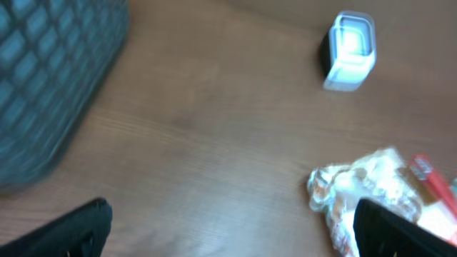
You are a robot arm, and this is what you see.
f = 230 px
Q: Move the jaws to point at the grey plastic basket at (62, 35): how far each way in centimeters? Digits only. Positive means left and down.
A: [18.1, -5.4]
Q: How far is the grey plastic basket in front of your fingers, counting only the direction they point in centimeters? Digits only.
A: 19.7
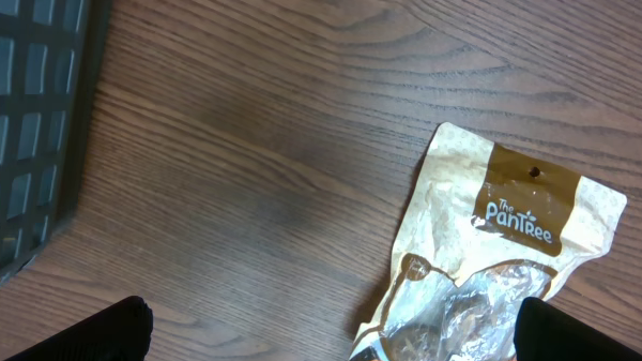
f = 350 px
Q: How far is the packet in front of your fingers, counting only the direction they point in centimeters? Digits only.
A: 14.4
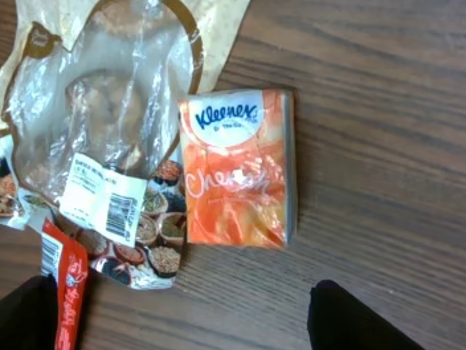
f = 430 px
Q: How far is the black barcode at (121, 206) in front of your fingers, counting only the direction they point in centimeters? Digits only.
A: 12.2
